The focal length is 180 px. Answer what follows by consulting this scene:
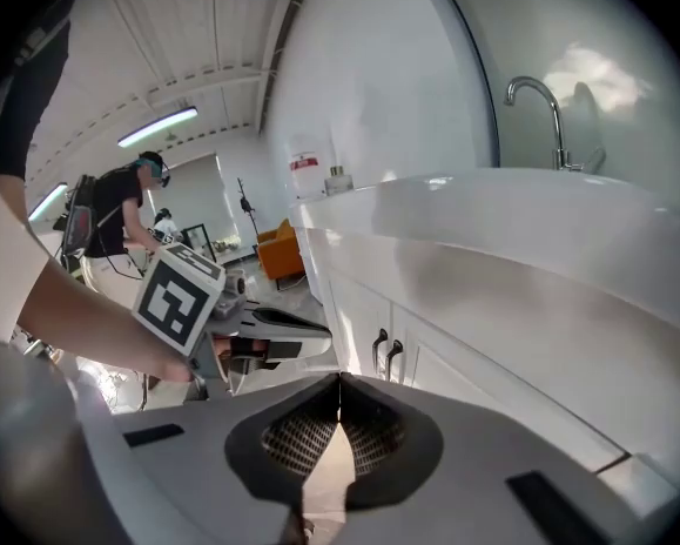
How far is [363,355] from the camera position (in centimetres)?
41.8

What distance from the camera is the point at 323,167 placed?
1.16 meters

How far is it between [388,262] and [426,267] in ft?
0.20

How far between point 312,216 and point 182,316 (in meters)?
0.24

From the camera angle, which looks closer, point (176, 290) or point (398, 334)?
point (176, 290)

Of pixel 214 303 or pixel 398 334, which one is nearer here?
pixel 214 303

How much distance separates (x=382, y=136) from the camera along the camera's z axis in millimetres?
675

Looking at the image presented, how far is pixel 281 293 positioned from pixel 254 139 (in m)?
3.23

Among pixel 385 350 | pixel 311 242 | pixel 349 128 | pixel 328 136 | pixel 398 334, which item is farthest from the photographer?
pixel 328 136

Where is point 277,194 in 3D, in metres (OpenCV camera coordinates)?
(-1.218, -1.544, 3.266)

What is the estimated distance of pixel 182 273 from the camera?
0.11m

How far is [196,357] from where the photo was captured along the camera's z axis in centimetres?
11.6

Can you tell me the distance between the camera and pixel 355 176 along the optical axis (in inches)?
37.66

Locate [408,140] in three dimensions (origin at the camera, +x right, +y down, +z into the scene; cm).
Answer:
(25.5, -50.5, 57.0)

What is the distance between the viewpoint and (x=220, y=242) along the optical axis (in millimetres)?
3208

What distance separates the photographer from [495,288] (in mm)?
103

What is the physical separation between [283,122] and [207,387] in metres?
2.54

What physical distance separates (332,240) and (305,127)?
1.54 m

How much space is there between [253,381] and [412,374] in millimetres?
999

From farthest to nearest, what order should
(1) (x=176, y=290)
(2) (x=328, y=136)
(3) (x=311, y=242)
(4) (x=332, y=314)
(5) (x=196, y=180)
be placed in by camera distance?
(5) (x=196, y=180) > (2) (x=328, y=136) > (4) (x=332, y=314) > (3) (x=311, y=242) > (1) (x=176, y=290)

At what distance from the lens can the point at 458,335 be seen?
144 millimetres

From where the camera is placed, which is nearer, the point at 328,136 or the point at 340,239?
the point at 340,239

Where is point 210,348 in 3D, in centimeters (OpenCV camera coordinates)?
(-10.7, 6.1, 12.0)
